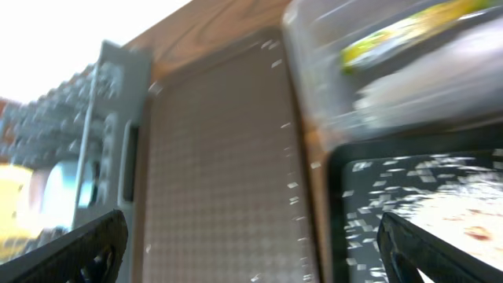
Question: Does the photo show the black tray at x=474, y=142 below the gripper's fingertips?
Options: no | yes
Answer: no

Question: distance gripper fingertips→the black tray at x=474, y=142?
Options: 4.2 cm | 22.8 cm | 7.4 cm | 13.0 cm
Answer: 22.8 cm

